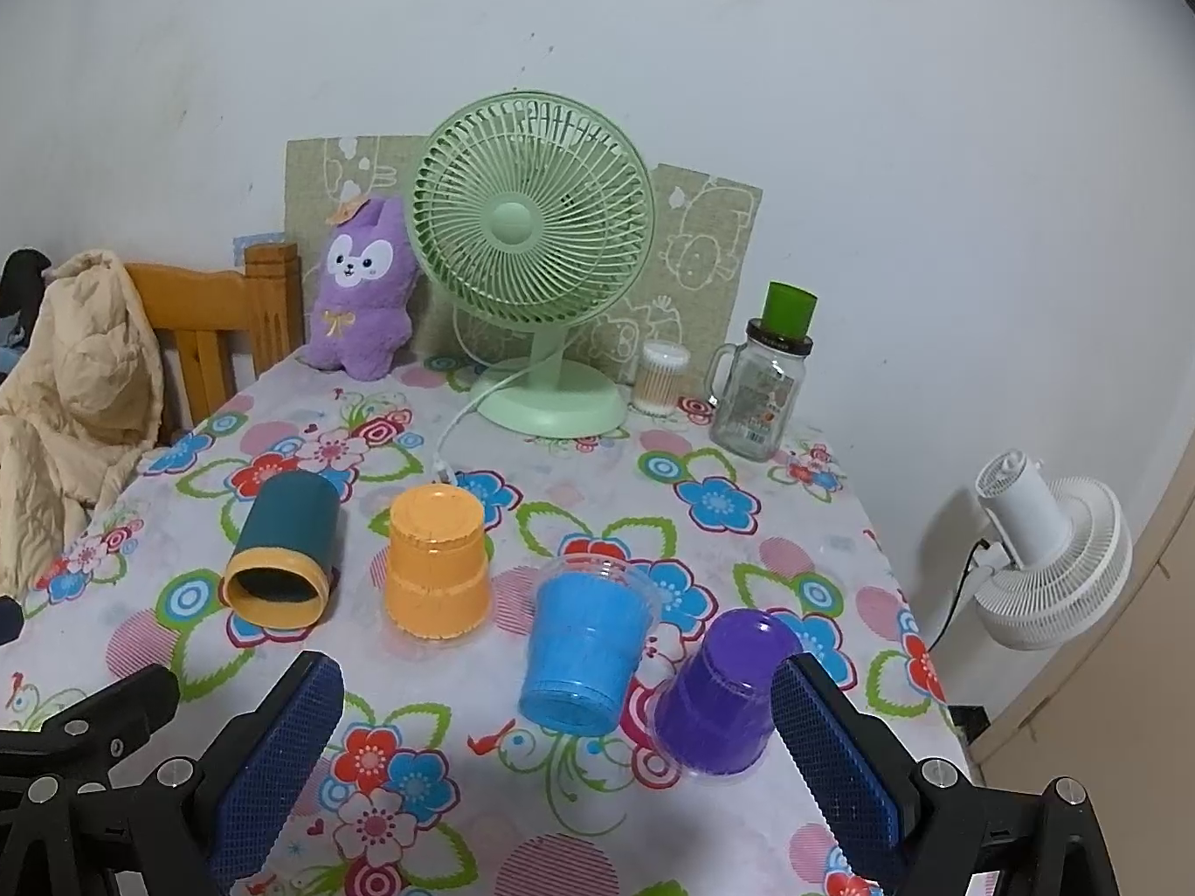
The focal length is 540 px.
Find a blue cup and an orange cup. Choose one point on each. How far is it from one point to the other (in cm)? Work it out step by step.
Blue cup: pixel (587, 648), depth ~ 26.4 cm
Orange cup: pixel (436, 561), depth ~ 28.1 cm
Gap in the image plane ~ 9.0 cm
Depth gap = 28.1 - 26.4 = 1.7 cm
Distance = sqrt(gap in the image plane**2 + depth gap**2) = sqrt(9.0**2 + 1.7**2) = 9.2 cm
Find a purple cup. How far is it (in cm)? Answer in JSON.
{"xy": [722, 700], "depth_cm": 23.3}
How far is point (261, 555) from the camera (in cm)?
27.7
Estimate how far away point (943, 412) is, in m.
0.624
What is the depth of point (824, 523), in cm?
47.9
